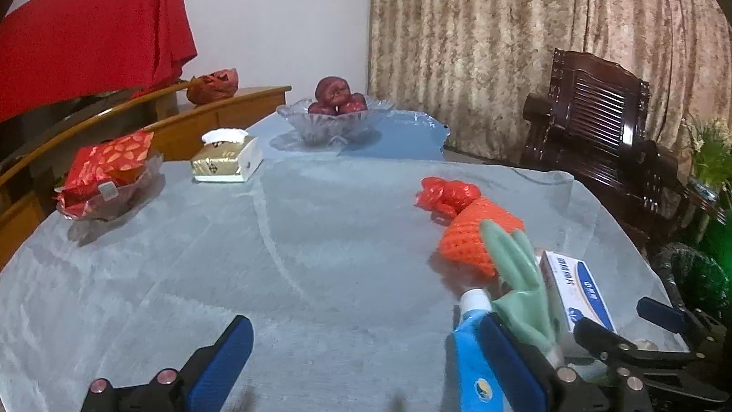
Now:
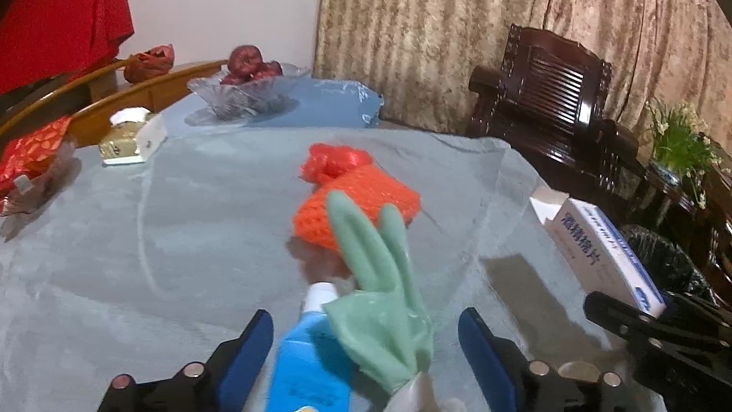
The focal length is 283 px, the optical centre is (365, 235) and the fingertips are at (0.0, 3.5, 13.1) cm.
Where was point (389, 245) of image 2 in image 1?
[528, 258]
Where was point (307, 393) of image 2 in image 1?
[479, 369]
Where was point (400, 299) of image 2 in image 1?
[543, 295]
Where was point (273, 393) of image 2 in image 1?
[461, 370]
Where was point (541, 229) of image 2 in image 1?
[606, 248]
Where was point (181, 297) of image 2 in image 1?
[336, 305]
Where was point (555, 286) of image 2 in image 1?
[618, 293]
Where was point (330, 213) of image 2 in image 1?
[485, 236]
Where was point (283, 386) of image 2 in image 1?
[465, 364]
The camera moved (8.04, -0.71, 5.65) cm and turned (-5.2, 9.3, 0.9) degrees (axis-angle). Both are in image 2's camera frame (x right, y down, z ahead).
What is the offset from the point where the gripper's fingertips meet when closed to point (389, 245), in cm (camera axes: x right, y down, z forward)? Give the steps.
Match in image 1: (528, 258)
Lens distortion: too large to triangulate
Depth ~ 15.9 cm
Right of the camera = (x - centre x) * depth / focal length = (389 - 365) * 15.9 / 283 = 1.3 cm
Down from the camera = (y - centre y) * depth / focal length = (245 - 235) * 15.9 / 283 = 0.6 cm
From the fingertips = (right, down, depth) - fingertips = (1.3, 0.6, 15.9) - (0.0, 3.5, 13.1) = (1.3, -2.9, 2.8) cm
Would closing now pinch that exact spot? no
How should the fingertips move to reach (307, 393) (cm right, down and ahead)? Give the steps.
Match in image 1: (479, 369)
Lens distortion: too large to triangulate
Depth ~ 12.7 cm
Right of the camera ~ -3.0 cm
Down from the camera ~ 8.2 cm
From the fingertips = (right, down, depth) - fingertips = (-3.0, 8.2, 12.7) - (0.0, 3.5, 13.1) = (-3.0, 4.7, -0.4) cm
Would closing now pinch that exact spot? no
